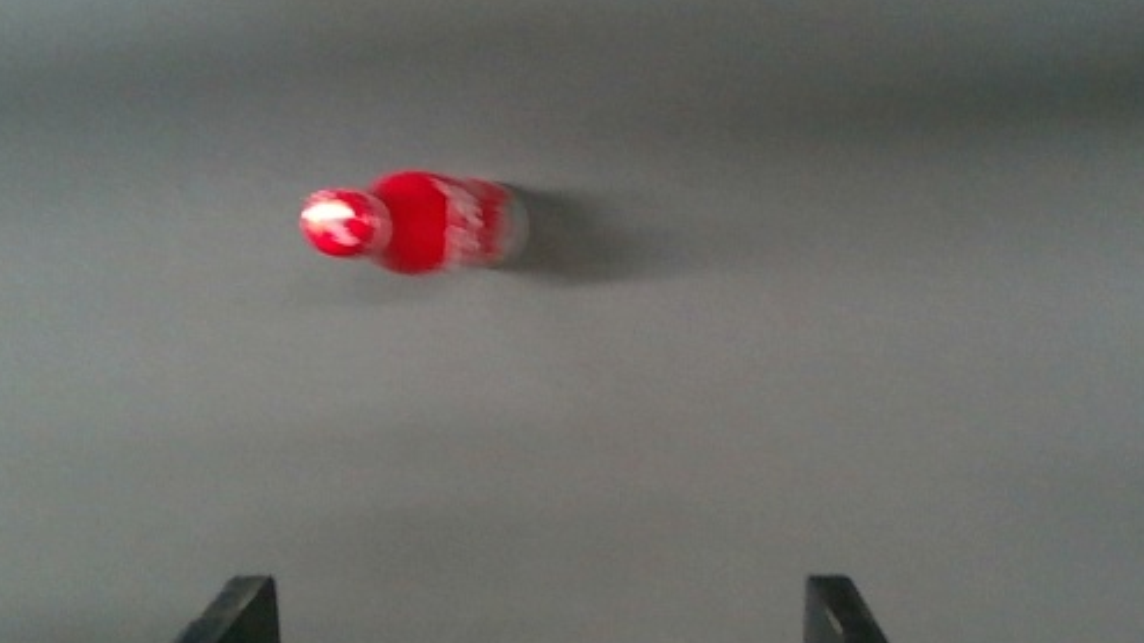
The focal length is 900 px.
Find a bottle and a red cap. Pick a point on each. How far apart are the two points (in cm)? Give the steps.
Bottle: at (421, 224), depth ≈ 40.3 cm
Red cap: at (342, 224), depth ≈ 36.0 cm
Offset across the image ≈ 2.4 cm
Depth offset = 40.3 − 36.0 = 4.3 cm
Total distance = √(offset across the image² + depth offset²) = √(2.4² + 4.3²) = 4.9 cm
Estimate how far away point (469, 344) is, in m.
0.54
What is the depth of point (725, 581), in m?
0.52
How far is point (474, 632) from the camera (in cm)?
54.9
